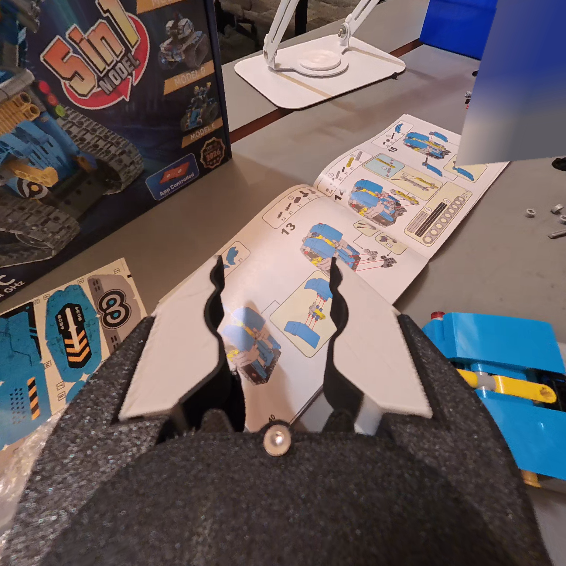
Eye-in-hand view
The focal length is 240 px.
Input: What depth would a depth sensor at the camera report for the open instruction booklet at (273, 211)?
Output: It's 8.1 inches away.
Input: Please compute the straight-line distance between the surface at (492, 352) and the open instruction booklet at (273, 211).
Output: That's roughly 6.6 inches.
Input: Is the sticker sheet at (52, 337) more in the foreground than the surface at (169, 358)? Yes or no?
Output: no
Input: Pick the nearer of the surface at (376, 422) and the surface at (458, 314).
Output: The surface at (376, 422) is the nearer one.
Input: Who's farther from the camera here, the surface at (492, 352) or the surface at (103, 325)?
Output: It would be the surface at (103, 325).
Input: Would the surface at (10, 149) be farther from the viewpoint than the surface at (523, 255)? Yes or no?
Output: no
